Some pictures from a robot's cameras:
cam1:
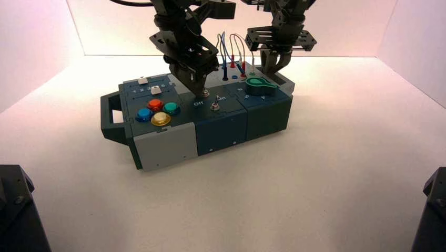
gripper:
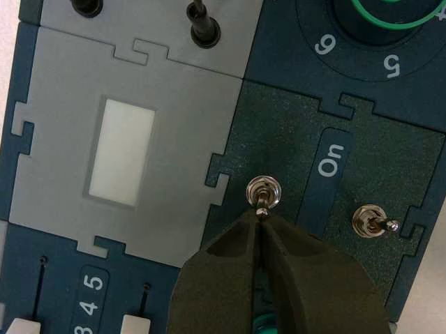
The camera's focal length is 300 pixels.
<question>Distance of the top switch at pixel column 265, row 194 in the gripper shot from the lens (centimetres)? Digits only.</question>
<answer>14.5</answer>
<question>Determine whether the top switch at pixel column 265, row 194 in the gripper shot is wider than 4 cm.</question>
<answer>nope</answer>
